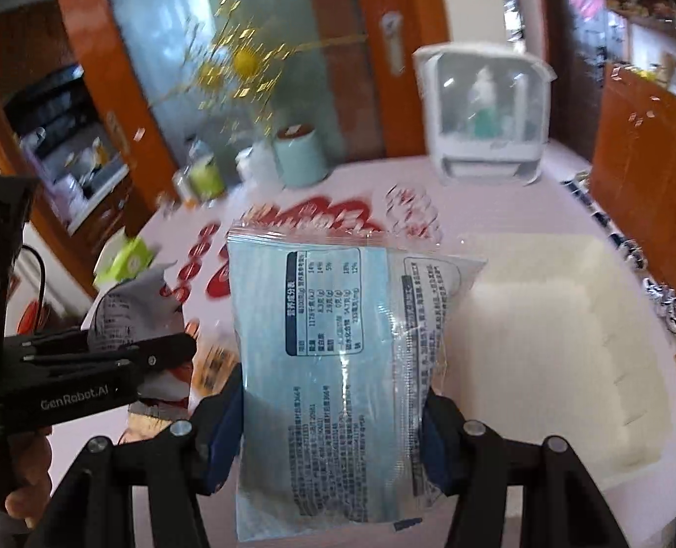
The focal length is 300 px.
Q1. Find the distance between the surface at (544, 274) and the camera. Measure in inches. Format: JSON
A1. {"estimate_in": 14.3}

Q2. Order the surface at (395, 372) and the white bin seen at (567, 344) by distance to the camera: which is closest? Format: JSON
A2. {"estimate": "surface at (395, 372)"}

Q3. Tell me the distance between the pale blue packet seen at (340, 369) and the white bin seen at (567, 344). Measure in inches. Format: JSON
A3. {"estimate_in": 14.4}

Q4. What is the depth value of the surface at (397, 380)? Measure in inches. Format: JSON
A4. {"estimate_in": 3.8}

Q5. Report the point-to-point distance between the surface at (343, 486) and the surface at (397, 380). Measure in inches. Format: JSON
A5. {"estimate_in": 1.7}

Q6. How far does the camera sit from the pale blue packet seen at (340, 369)? Measure in inches. Format: JSON
A6. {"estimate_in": 3.9}

Q7. Is the surface at (523, 86) farther from the camera than the surface at (378, 299), or is it the other way around? Format: JSON
A7. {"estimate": "surface at (523, 86)"}

Q8. Any idea how far the surface at (430, 351) is from the surface at (544, 274)? Measure in inches. Format: JSON
A8. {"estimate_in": 14.8}

